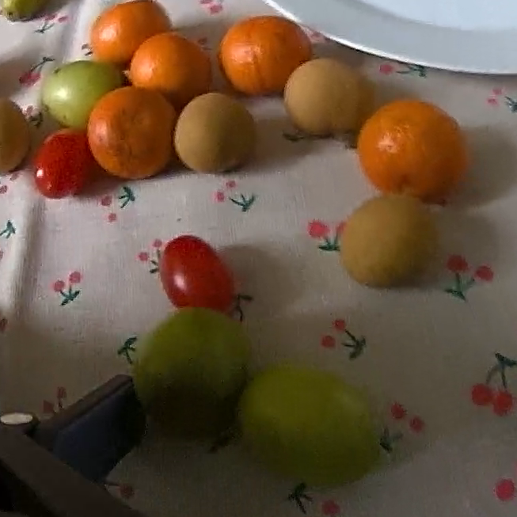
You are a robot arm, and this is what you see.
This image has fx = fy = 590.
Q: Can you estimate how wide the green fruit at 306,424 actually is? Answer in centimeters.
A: 3.7 cm
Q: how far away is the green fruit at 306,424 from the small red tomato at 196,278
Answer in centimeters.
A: 5.5 cm
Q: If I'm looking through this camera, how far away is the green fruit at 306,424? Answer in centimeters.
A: 13.2 cm
